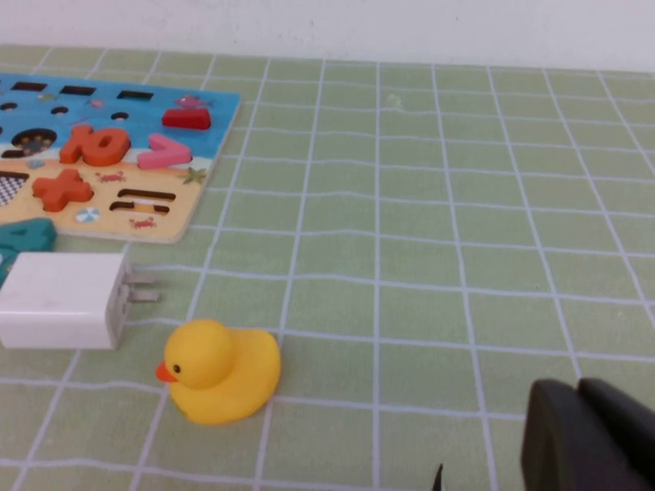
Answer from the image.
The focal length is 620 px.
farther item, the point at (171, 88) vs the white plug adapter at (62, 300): The point at (171, 88)
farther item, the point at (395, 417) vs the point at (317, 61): The point at (317, 61)
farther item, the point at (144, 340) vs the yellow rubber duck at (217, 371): The point at (144, 340)
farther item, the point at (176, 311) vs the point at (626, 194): The point at (626, 194)
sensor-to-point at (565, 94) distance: 535 millimetres
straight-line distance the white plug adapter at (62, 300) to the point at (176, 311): 58 millimetres
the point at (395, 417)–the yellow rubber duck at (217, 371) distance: 87 millimetres
